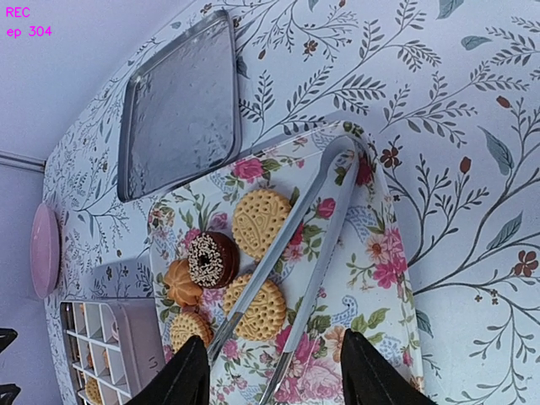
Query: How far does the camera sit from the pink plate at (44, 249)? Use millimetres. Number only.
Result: 492
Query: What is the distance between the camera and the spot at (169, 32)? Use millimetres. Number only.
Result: 331
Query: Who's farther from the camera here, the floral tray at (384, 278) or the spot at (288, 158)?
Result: spot at (288, 158)
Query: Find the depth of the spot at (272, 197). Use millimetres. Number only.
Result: 191
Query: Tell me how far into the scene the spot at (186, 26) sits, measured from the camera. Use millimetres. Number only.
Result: 312
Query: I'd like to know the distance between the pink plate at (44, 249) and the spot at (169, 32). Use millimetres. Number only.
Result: 519
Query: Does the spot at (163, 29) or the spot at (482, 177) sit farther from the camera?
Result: spot at (163, 29)
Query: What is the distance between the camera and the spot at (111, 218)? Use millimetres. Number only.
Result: 332
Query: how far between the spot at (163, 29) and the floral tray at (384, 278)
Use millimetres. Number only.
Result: 410
